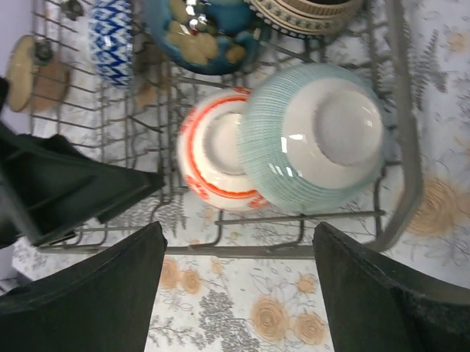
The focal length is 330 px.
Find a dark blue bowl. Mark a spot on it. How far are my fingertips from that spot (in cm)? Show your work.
Where the fingertips would meet: pixel (237, 229), depth ≈ 14.9 cm
Dark blue bowl: pixel (237, 30), depth ≈ 27.0 cm
Ahead = object depth − fingertip depth = 27.0 − 14.9 = 12.1 cm
Right of the fingertips ≈ -0.1 cm
Down from the fingertips ≈ -14.7 cm
Distance = √(ahead² + right² + down²) = √(12.1² + (-0.1)² + (-14.7)²) = 19.0 cm
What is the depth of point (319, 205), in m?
0.23
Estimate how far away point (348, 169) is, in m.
0.21
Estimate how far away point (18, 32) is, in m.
0.70
